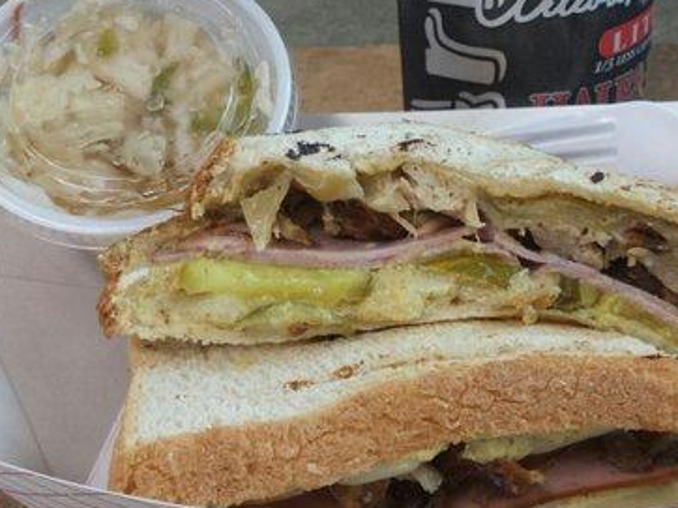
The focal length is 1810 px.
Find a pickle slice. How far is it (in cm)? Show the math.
Location: (274, 282)
Endpoints: (180, 274), (366, 289)
Size in pixels = sqrt((366 - 180)**2 + (289 - 274)**2) = 187 px
Real size ~ 3.3 cm
Distance = focal length * real size / size in pixels = 1810 * 3.3 / 187 = 31.9 cm
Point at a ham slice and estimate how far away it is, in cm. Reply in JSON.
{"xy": [489, 499], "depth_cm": 32.1}
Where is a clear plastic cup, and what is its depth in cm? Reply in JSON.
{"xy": [47, 8], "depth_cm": 38.9}
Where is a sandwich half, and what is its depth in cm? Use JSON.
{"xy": [504, 252], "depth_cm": 32.0}
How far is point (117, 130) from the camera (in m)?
0.371
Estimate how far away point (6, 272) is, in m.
0.372
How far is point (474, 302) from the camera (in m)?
0.323
